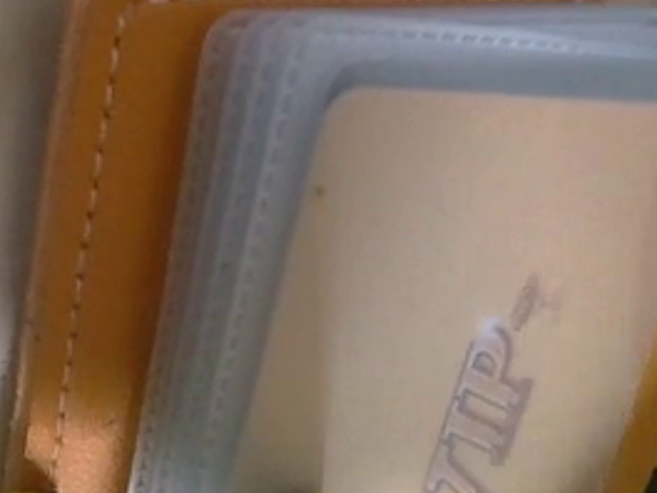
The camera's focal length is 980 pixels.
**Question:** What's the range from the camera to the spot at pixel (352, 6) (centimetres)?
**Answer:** 8.5 centimetres.

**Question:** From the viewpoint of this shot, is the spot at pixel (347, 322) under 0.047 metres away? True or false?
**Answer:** False.

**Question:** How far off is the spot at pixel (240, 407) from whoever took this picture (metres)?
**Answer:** 0.086 metres.

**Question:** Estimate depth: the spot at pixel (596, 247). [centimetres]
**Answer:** 10.7 centimetres.

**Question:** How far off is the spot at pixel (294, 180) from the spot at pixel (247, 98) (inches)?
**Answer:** 0.3 inches.

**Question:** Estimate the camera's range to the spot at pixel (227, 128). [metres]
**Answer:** 0.077 metres.

